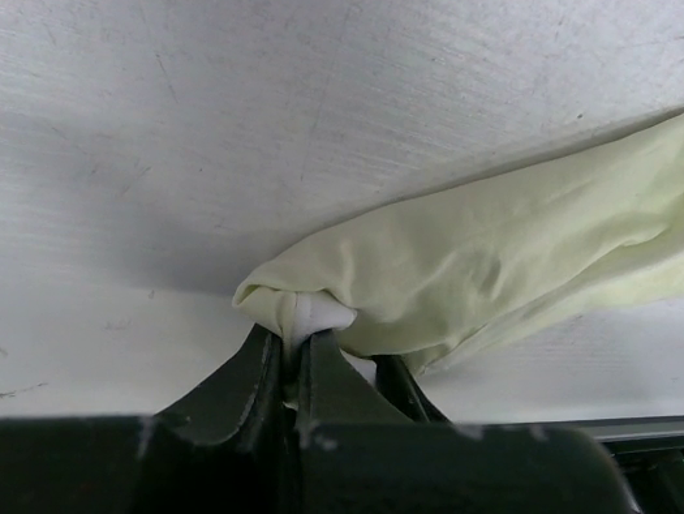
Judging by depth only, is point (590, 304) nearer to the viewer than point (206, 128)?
no
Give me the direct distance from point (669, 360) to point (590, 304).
about 142 mm
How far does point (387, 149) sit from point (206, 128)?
about 42 mm
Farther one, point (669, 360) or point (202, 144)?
point (669, 360)
